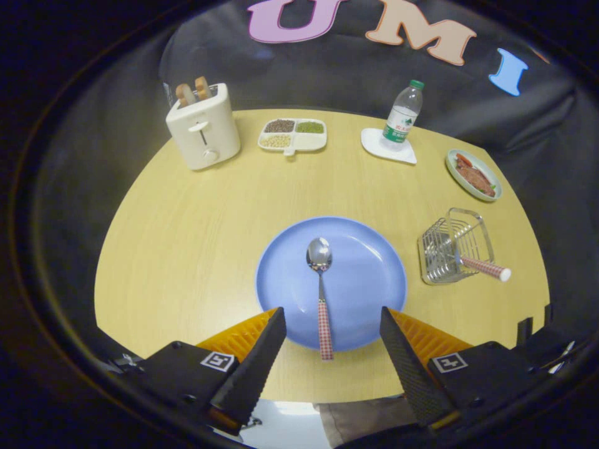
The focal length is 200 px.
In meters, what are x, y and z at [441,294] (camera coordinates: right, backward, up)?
(0.228, -0.258, -0.134)

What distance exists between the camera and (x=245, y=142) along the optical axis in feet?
1.505

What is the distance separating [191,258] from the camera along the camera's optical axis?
0.303 m

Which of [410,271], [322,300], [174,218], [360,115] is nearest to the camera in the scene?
[322,300]

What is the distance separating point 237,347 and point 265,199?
1.000 feet

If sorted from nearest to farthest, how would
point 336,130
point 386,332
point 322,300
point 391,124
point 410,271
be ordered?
point 386,332, point 322,300, point 410,271, point 391,124, point 336,130

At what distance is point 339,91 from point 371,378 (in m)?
0.824

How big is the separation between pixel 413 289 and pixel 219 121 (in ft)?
1.545

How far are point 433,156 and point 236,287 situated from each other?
0.597 metres

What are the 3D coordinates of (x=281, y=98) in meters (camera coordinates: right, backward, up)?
(-0.091, -0.581, 0.495)

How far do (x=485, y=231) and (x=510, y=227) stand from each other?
0.951 feet

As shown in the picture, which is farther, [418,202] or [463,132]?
[463,132]

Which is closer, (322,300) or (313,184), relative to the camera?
(322,300)

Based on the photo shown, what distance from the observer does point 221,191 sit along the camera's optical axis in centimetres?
37.6

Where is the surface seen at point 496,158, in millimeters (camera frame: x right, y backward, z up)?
(873, -561, 383)

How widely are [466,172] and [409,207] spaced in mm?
252

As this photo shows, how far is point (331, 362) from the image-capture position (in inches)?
8.47

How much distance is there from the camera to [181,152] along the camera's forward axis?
0.340 m

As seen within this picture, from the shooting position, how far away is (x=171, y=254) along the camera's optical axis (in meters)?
0.306

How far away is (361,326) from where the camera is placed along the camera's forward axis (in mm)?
233

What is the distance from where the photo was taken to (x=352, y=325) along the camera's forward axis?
0.775 feet

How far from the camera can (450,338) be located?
0.070m

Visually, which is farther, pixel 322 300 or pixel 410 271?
pixel 410 271
